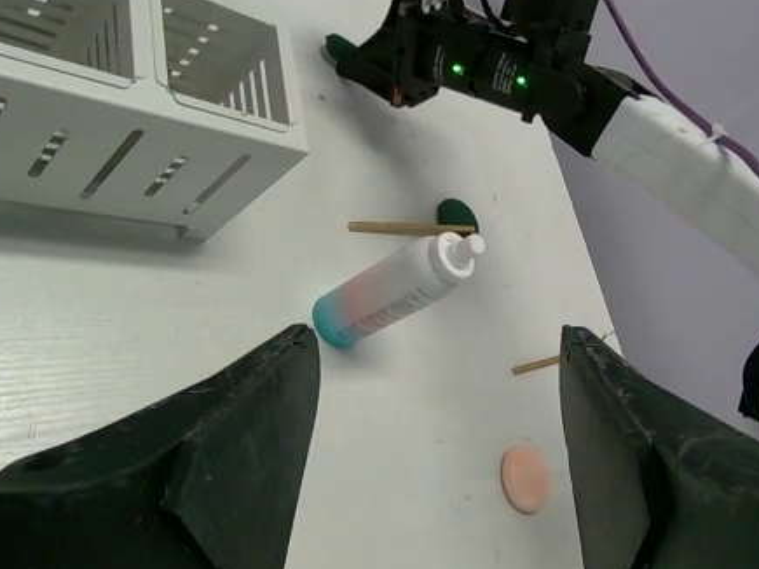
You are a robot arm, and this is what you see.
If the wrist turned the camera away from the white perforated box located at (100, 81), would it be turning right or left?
Right.
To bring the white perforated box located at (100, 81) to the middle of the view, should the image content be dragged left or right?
Right.
